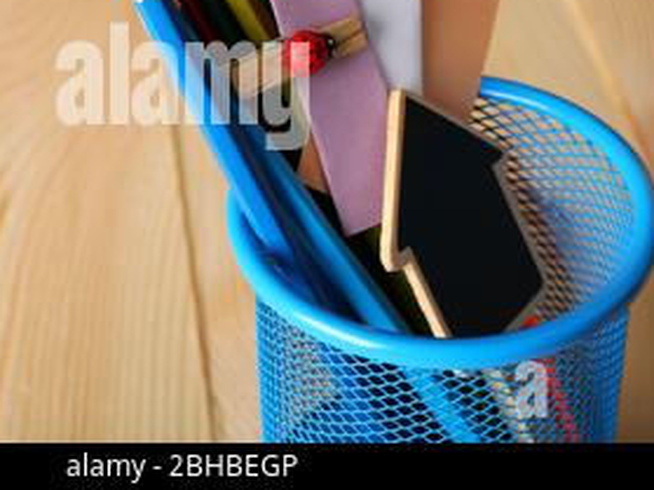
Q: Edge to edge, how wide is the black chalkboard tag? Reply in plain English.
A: Looks like 2.8 centimetres.
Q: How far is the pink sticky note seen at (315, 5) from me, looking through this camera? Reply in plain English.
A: Estimated at 44.6 centimetres.
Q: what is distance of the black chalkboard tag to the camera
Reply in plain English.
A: It's 44.3 centimetres away.
